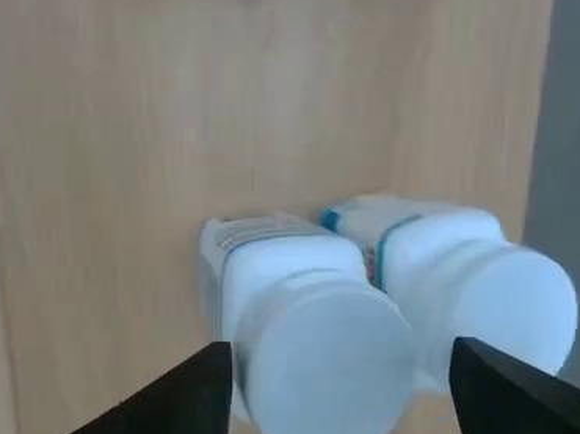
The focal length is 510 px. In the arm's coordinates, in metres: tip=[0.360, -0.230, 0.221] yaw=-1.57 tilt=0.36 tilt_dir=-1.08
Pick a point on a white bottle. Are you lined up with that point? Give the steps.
White bottle: pixel (315, 328)
Going straight down, the gripper lands at: (342, 363)
Error right in the image ≈ -0.006 m
Error up in the image ≈ 0.009 m
Image right, in the arm's axes = (cos(yaw), sin(yaw)) = (cos(-1.57), sin(-1.57)) = (0.001, -1.000)
Image up, in the arm's axes = (-sin(yaw), cos(yaw)) = (1.000, 0.001)
Move = error right · image right + error up · image up = -0.006 · (0.001, -1.000) + 0.009 · (1.000, 0.001) = (0.009, 0.006) m
New position = tip + move = (0.360, -0.230) + (0.009, 0.006) = (0.369, -0.224) m
Length of the move = √(0.009² + 0.006²) = 0.011 m
Lined up (within 0.02 m)? 0.011 < 0.02, so yes
